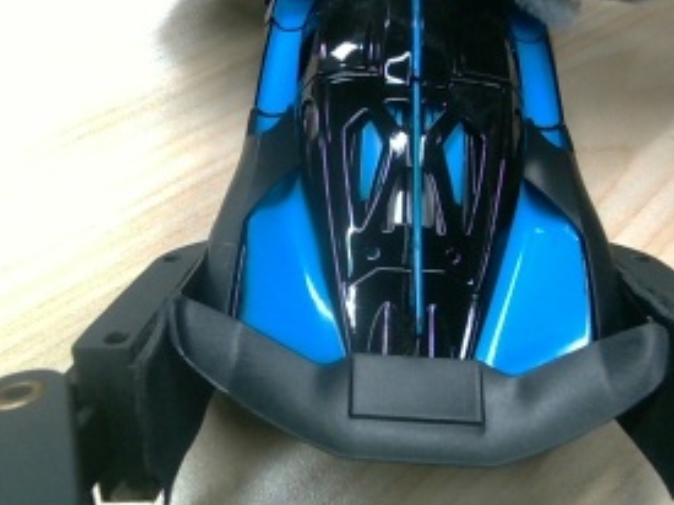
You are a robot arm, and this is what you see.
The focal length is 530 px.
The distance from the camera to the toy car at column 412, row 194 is 7.8 centimetres.
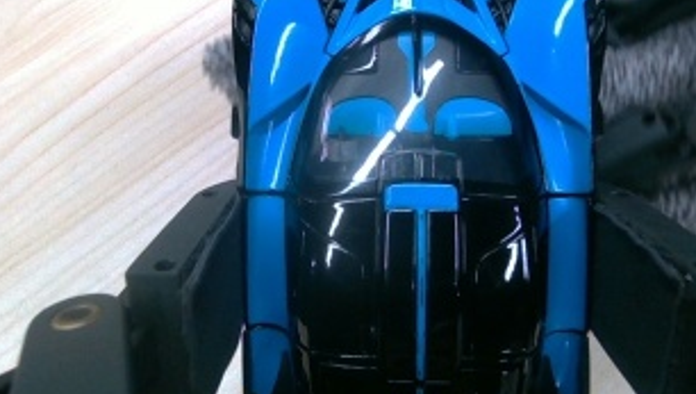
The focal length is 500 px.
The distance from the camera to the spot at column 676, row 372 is 6.3 centimetres.
